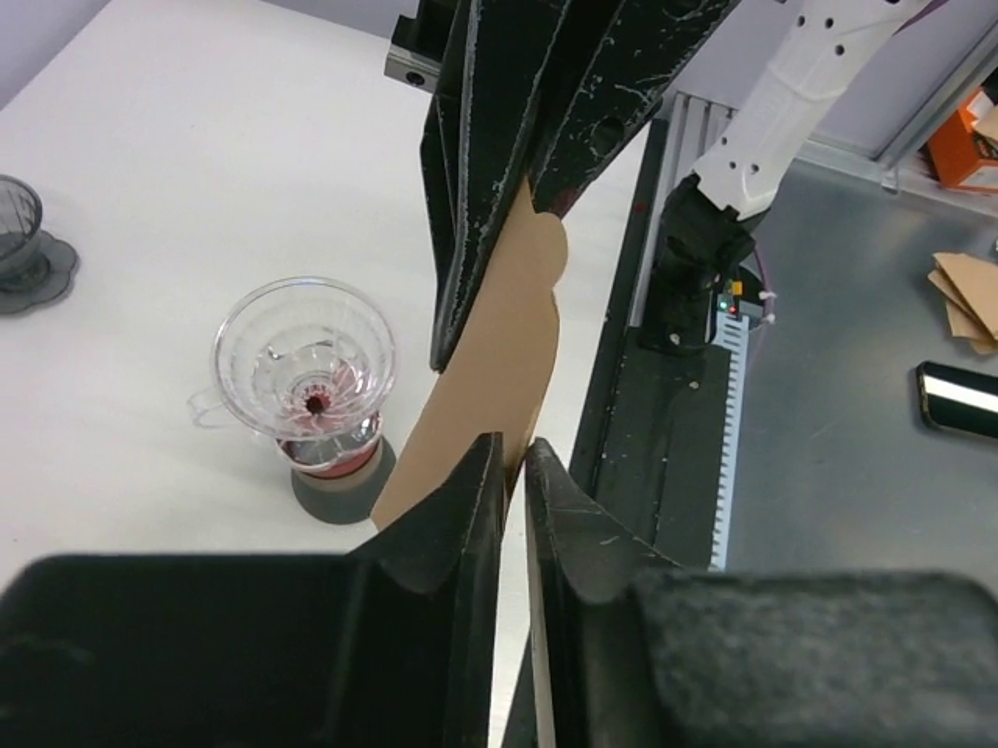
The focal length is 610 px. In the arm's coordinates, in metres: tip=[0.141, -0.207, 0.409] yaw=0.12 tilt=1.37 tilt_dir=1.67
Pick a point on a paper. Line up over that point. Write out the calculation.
Paper: at (490, 388)
Spot straight below the gripper: (510, 453)
Gap right in the image ≈ -0.005 m
Gap up in the image ≈ 0.018 m
Image right, in the arm's axes = (cos(yaw), sin(yaw)) = (cos(0.12), sin(0.12)) = (0.993, 0.120)
Image up, in the arm's axes = (-sin(yaw), cos(yaw)) = (-0.120, 0.993)
Move = gap right * image right + gap up * image up = -0.005 * (0.993, 0.120) + 0.018 * (-0.120, 0.993) = (-0.007, 0.017) m
New position = tip + move = (0.141, -0.207) + (-0.007, 0.017) = (0.134, -0.190) m
Distance to move = sqrt((-0.007)^2 + 0.017^2) = 0.018 m
Lined up before moving (within 0.02 m)? 0.018 < 0.02, so yes
